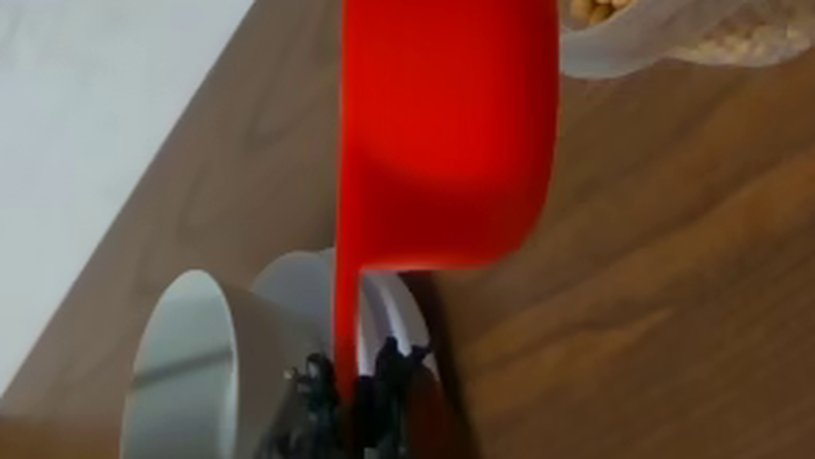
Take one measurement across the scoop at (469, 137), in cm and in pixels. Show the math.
Physical span ≈ 2.4 cm
Edge pixels: (339, 133), (553, 140)
Apparent span = √((553 − 339)² + (140 − 133)²) = 214 px
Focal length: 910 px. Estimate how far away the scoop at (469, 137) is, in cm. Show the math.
Depth = focal length × physical span ÷ apparent span = 910 × 2.4 ÷ 214 = 10.2 cm
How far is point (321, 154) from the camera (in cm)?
48.3
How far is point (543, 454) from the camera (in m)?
0.29
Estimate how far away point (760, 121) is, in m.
0.25
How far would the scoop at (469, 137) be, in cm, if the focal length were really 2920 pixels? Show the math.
Depth = focal length × physical span ÷ apparent span = 2920 × 2.4 ÷ 214 = 32.7 cm
